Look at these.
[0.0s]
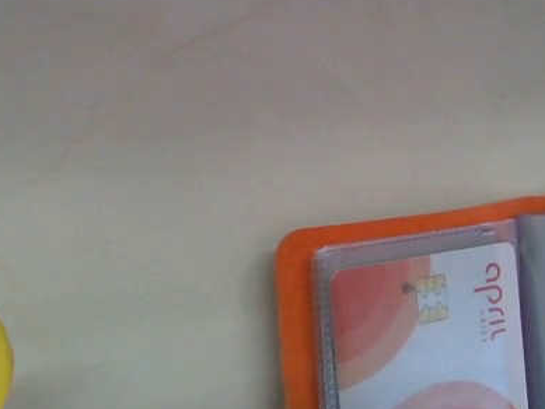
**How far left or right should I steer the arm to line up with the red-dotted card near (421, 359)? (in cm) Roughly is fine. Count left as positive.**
-3

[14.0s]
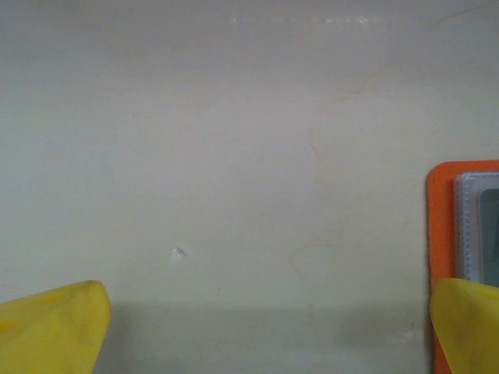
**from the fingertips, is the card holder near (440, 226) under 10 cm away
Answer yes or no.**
Yes.

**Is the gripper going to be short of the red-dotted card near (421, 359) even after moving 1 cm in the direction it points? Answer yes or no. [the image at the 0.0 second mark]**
Yes.

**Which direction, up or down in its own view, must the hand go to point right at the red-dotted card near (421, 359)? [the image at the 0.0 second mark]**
down

